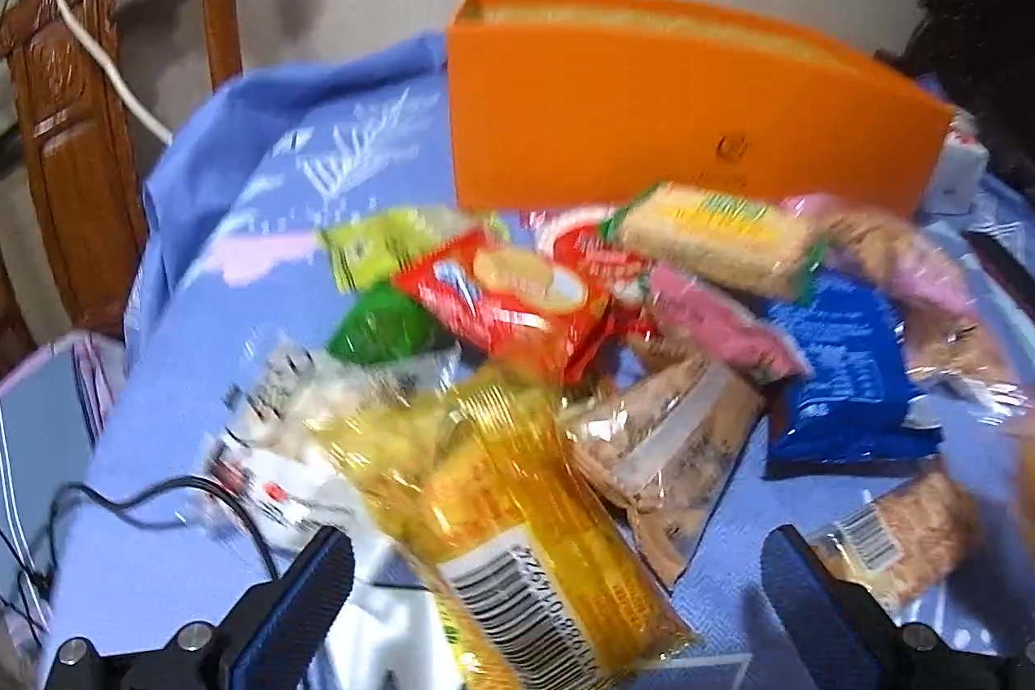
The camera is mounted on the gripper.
If a background remover erased everything farther away than the nearer of the red packet at pixel (533, 313) and the yellow-wrapped cake packet at pixel (552, 611), would the red packet at pixel (533, 313) survive? no
First claim: the red packet at pixel (533, 313) is nearer the camera than the yellow-wrapped cake packet at pixel (552, 611). Second claim: the yellow-wrapped cake packet at pixel (552, 611) is nearer the camera than the red packet at pixel (533, 313). Which is true, the first claim or the second claim? the second claim
